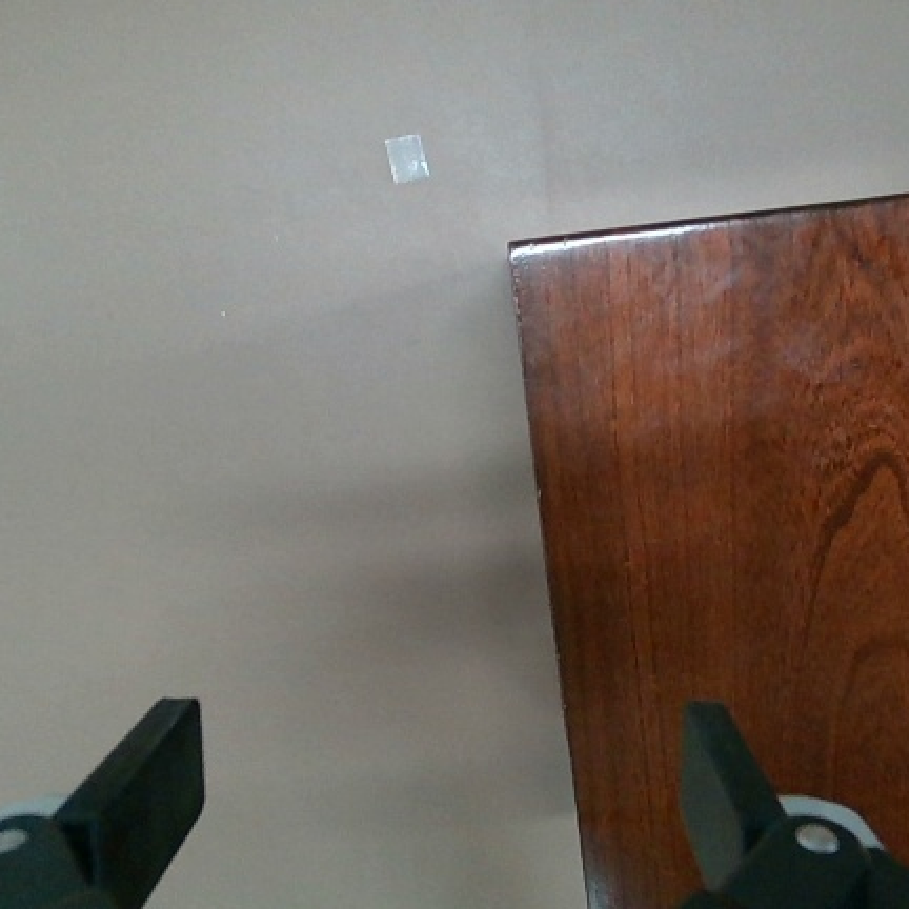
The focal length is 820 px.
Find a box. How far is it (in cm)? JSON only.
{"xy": [821, 531], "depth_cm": 37.3}
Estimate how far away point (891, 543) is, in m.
0.374
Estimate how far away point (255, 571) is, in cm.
59.2
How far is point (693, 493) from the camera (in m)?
0.370
